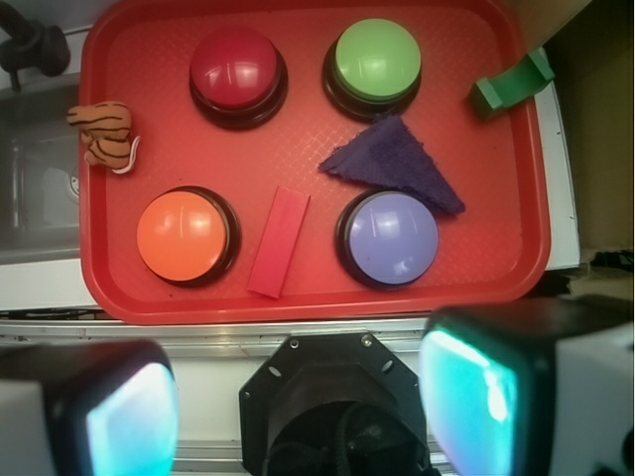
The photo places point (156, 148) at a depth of 29.0 centimeters.
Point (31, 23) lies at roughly 25.8 centimeters from the camera.
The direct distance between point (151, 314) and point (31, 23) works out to 28.6 centimeters.
